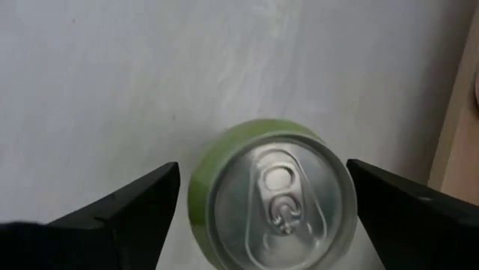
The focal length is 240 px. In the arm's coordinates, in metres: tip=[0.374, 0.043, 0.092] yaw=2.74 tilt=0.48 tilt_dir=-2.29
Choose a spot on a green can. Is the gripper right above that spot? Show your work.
Green can: pixel (272, 195)
Where the gripper would land: (261, 176)
Offset right in the picture ≈ -0.004 m
Offset up in the picture ≈ -0.004 m
Picture right, in the arm's axes = (cos(yaw), sin(yaw)) = (cos(2.74), sin(2.74)) = (-0.920, 0.391)
Picture up, in the arm's axes = (-sin(yaw), cos(yaw)) = (-0.391, -0.920)
Move = offset right × picture right + offset up × picture up = -0.004 × (-0.920, 0.391) + (-0.004) × (-0.391, -0.920) = (0.005, 0.002) m
Goal = tip + move = (0.374, 0.043) + (0.005, 0.002) = (0.379, 0.045) m
Distance to move = √(0.005² + 0.002²) = 0.005 m
Lined up (within 0.02 m)? 0.005 < 0.02, so yes
